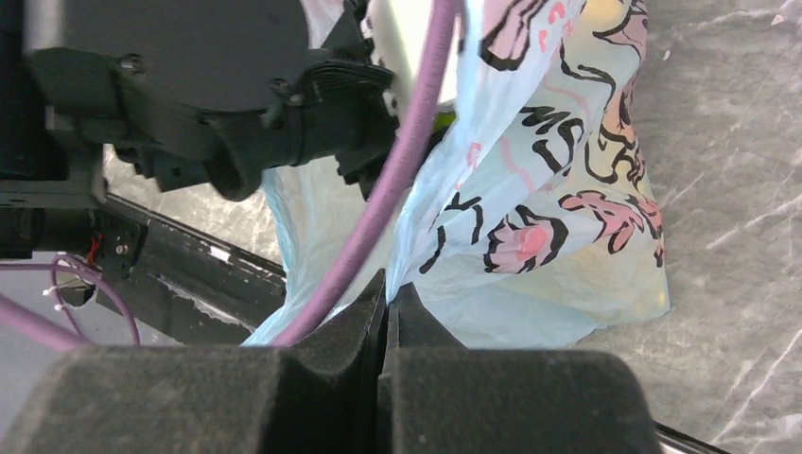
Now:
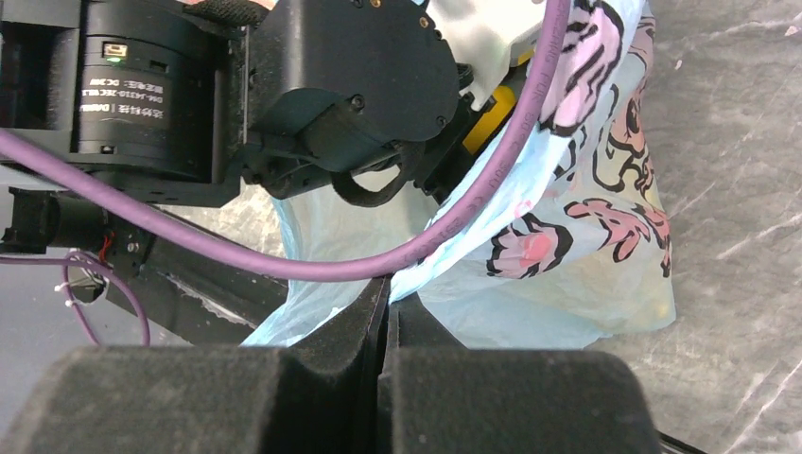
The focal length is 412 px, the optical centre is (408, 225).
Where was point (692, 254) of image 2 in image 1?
[682, 245]
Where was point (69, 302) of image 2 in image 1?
[58, 306]
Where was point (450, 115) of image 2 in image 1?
moved
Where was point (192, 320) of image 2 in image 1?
[186, 321]
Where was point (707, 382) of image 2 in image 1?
[698, 370]
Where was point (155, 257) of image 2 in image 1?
[145, 259]
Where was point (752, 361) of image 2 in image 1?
[741, 349]
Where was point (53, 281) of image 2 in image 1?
[41, 286]
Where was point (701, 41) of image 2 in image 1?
[688, 31]
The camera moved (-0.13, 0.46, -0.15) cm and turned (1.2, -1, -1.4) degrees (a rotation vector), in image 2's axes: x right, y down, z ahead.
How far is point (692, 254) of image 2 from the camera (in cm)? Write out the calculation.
Same point in image 1: (682, 245)
Lens distortion: small
With the camera's turn undone = (682, 245) rotated by (-1.2, 1, 1.4) degrees = (692, 261)
Disparity in y = 261 - 254 = 7 px, too small to triangulate
Estimated depth: about 31.0 cm
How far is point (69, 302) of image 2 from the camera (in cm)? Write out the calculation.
Same point in image 1: (58, 306)
Lens distortion: small
With the camera's turn undone = (58, 306) rotated by (-1.2, 1, 1.4) degrees = (67, 305)
Disparity in y = 305 - 302 = 3 px, too small to triangulate
Estimated depth: about 53.8 cm
